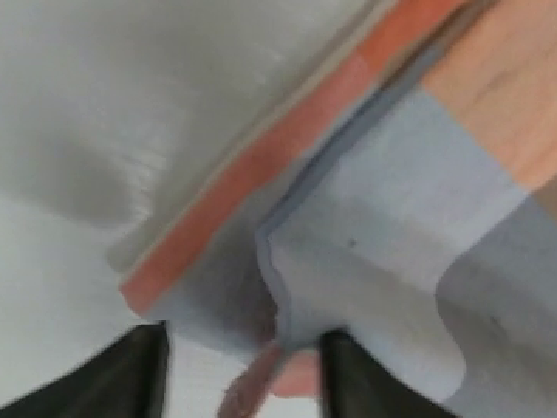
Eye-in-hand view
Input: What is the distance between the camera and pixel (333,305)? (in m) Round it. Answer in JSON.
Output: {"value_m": 0.17}
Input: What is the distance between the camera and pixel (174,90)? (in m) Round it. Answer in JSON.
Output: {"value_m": 0.14}
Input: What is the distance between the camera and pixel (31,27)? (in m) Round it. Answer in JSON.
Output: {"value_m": 0.12}
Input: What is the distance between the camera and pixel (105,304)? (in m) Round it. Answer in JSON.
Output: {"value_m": 0.17}
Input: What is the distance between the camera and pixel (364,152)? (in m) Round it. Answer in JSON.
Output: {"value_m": 0.17}
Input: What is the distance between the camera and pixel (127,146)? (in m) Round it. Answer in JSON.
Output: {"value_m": 0.15}
